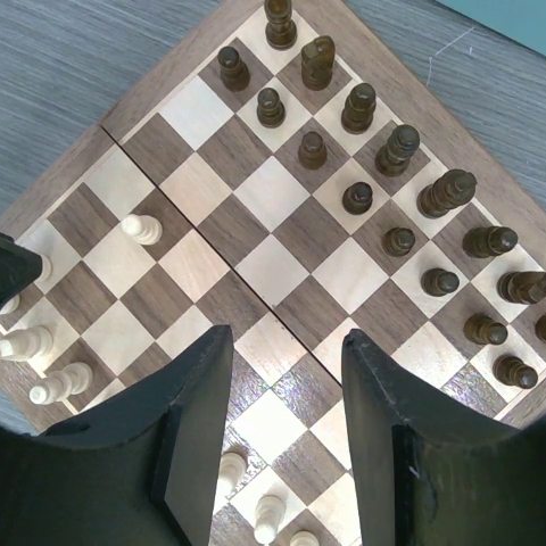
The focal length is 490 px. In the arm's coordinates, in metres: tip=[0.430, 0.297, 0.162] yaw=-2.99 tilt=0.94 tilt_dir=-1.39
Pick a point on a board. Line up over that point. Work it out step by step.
Board: at (267, 264)
Going straight down, the gripper lands at: (296, 327)
Gap right in the image ≈ -0.015 m
Gap up in the image ≈ 0.034 m
Image right, in the arm's axes = (cos(yaw), sin(yaw)) = (cos(-2.99), sin(-2.99)) = (-0.989, -0.151)
Image up, in the arm's axes = (-sin(yaw), cos(yaw)) = (0.151, -0.989)
Move = gap right × image right + gap up × image up = -0.015 × (-0.989, -0.151) + 0.034 × (0.151, -0.989) = (0.020, -0.031) m
Target = tip + move = (0.430, 0.297) + (0.020, -0.031) = (0.450, 0.266) m
Length of the move = √(0.020² + (-0.031)²) = 0.037 m
Lined up to begin with (within 0.02 m)? 0.037 ≥ 0.02, so no
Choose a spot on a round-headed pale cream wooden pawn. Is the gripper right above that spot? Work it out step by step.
Round-headed pale cream wooden pawn: at (140, 226)
Going straight down, the gripper lands at: (296, 327)
Gap right in the image ≈ -0.076 m
Gap up in the image ≈ 0.050 m
Image right, in the arm's axes = (cos(yaw), sin(yaw)) = (cos(-2.99), sin(-2.99)) = (-0.989, -0.151)
Image up, in the arm's axes = (-sin(yaw), cos(yaw)) = (0.151, -0.989)
Move = gap right × image right + gap up × image up = -0.076 × (-0.989, -0.151) + 0.050 × (0.151, -0.989) = (0.083, -0.038) m
Target = tip + move = (0.430, 0.297) + (0.083, -0.038) = (0.513, 0.259) m
Length of the move = √(0.083² + (-0.038)²) = 0.091 m
Lined up (within 0.02 m)? 0.091 ≥ 0.02, so no
